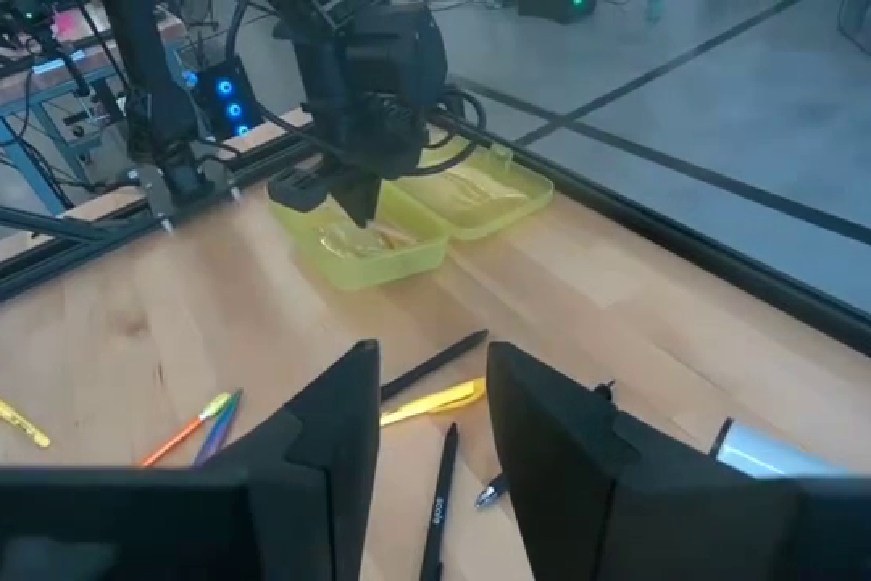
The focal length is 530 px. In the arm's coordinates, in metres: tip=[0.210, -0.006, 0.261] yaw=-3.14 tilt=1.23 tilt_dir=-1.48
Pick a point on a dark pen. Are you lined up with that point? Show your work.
Dark pen: pixel (439, 505)
Spot straight below the gripper: below the picture
Error right in the picture ≈ -0.038 m
Error up in the picture ≈ 0.109 m
Picture right, in the arm's axes = (cos(yaw), sin(yaw)) = (cos(-3.14), sin(-3.14)) = (-1.000, -0.002)
Picture up, in the arm's axes = (-sin(yaw), cos(yaw)) = (0.002, -1.000)
Move = error right × picture right + error up × picture up = -0.038 × (-1.000, -0.002) + 0.109 × (0.002, -1.000) = (0.038, -0.109) m
Goal = tip + move = (0.210, -0.006) + (0.038, -0.109) = (0.248, -0.115) m
Length of the move = √(0.038² + (-0.109)²) = 0.115 m
Lined up (within 0.02 m)? 0.115 ≥ 0.02, so no
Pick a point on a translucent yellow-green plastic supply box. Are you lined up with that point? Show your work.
Translucent yellow-green plastic supply box: pixel (375, 260)
Spot straight below the gripper: below the picture
Error right in the picture ≈ -0.073 m
Error up in the picture ≈ 0.329 m
Picture right, in the arm's axes = (cos(yaw), sin(yaw)) = (cos(-3.14), sin(-3.14)) = (-1.000, -0.002)
Picture up, in the arm's axes = (-sin(yaw), cos(yaw)) = (0.002, -1.000)
Move = error right × picture right + error up × picture up = -0.073 × (-1.000, -0.002) + 0.329 × (0.002, -1.000) = (0.074, -0.329) m
Goal = tip + move = (0.210, -0.006) + (0.074, -0.329) = (0.284, -0.335) m
Length of the move = √(0.074² + (-0.329)²) = 0.337 m
Lined up (within 0.02 m)? 0.337 ≥ 0.02, so no
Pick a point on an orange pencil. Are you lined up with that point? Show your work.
Orange pencil: pixel (216, 404)
Spot straight below the gripper: below the picture
Error right in the picture ≈ -0.234 m
Error up in the picture ≈ 0.223 m
Picture right, in the arm's axes = (cos(yaw), sin(yaw)) = (cos(-3.14), sin(-3.14)) = (-1.000, -0.002)
Picture up, in the arm's axes = (-sin(yaw), cos(yaw)) = (0.002, -1.000)
Move = error right × picture right + error up × picture up = -0.234 × (-1.000, -0.002) + 0.223 × (0.002, -1.000) = (0.234, -0.223) m
Goal = tip + move = (0.210, -0.006) + (0.234, -0.223) = (0.444, -0.229) m
Length of the move = √(0.234² + (-0.223)²) = 0.323 m
Lined up (within 0.02 m)? 0.323 ≥ 0.02, so no
